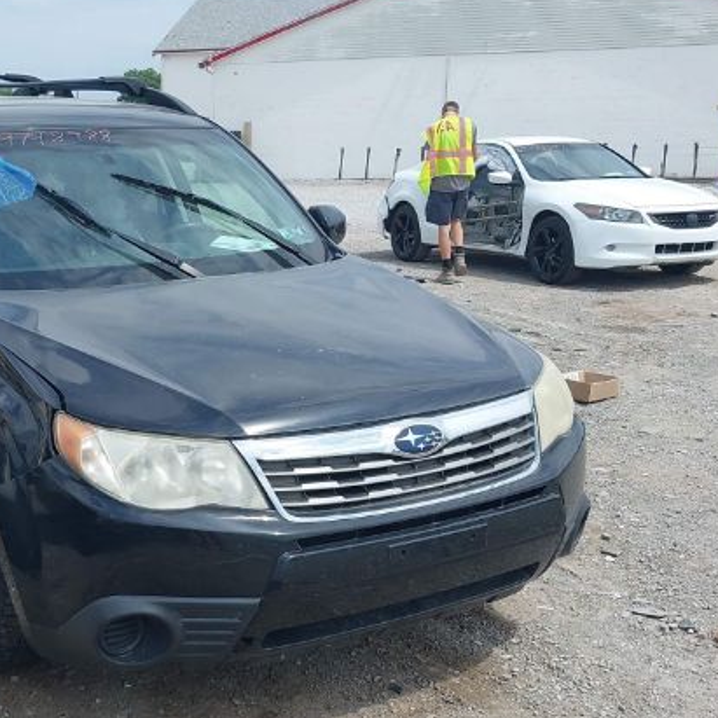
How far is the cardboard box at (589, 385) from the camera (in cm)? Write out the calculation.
Edge pixels: (567, 385), (620, 385)
Physical span ~ 32.4 cm
Span in pixels = 620 - 567 = 53 px
Focal length ~ 1200 px
Depth = focal length * physical span / span in pixels = 1200 * 32.4 / 53 = 733.6 cm
